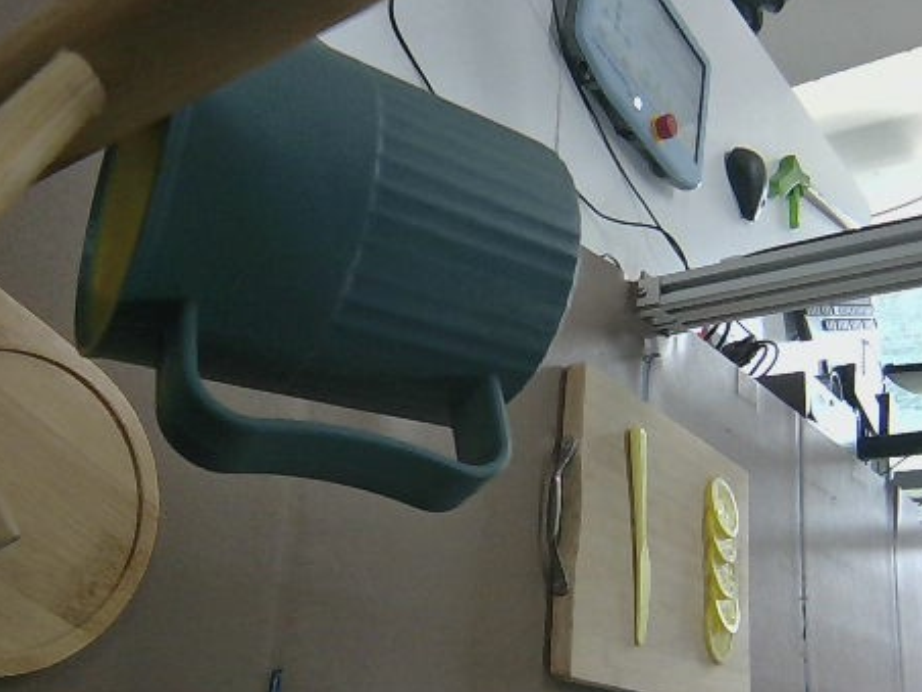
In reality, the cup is 4.2 inches wide.
